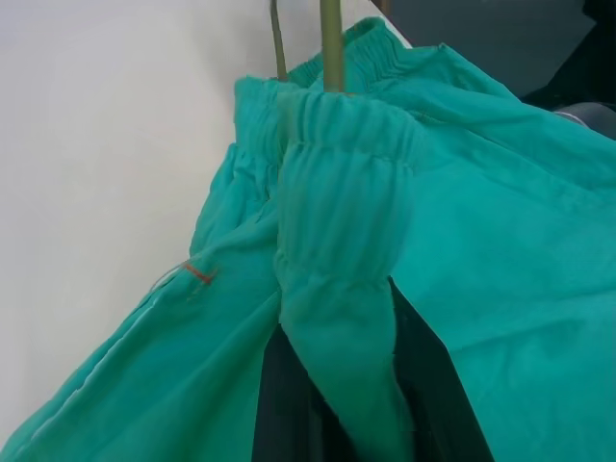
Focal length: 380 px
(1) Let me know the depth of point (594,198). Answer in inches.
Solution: about 5.9 inches
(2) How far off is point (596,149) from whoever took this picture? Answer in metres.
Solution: about 0.151 metres
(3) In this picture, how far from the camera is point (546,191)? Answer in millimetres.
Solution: about 154 millimetres
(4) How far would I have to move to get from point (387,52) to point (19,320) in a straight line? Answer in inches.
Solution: about 9.4 inches
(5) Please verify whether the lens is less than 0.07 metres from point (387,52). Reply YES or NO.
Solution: NO
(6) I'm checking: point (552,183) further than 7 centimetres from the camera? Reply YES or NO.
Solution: YES
